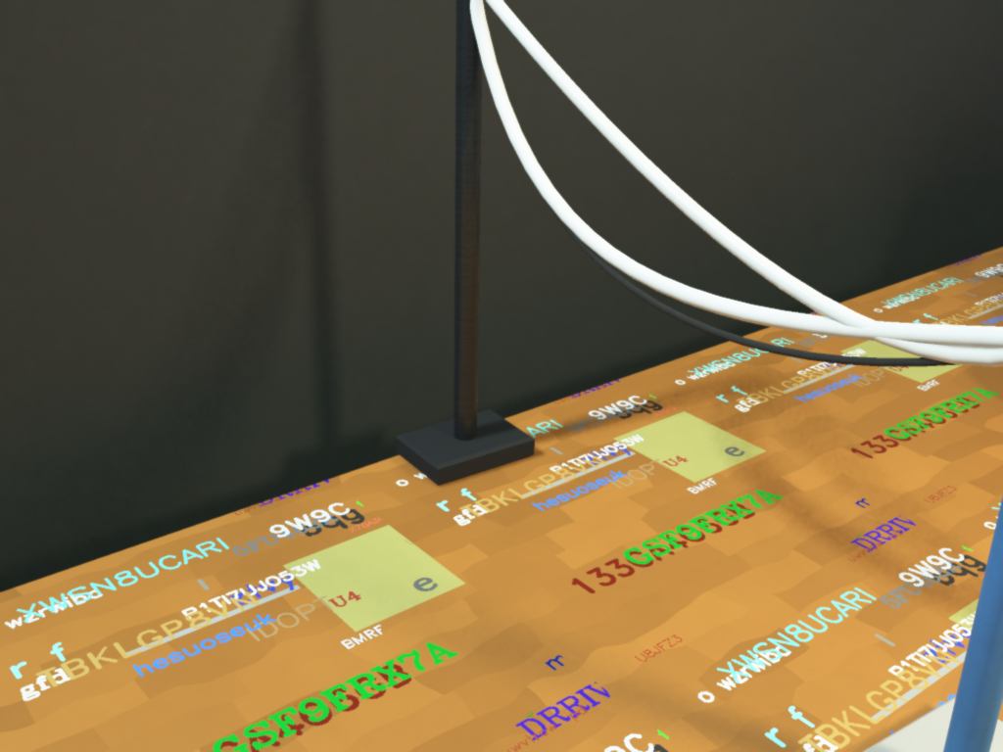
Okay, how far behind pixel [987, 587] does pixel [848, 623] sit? 17.0 cm
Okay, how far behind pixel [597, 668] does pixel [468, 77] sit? 8.5 cm
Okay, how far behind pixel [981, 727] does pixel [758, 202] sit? 64.2 cm
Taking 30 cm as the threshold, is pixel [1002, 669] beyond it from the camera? yes
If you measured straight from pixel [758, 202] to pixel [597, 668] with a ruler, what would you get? 64.3 cm
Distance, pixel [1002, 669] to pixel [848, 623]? 16.2 cm
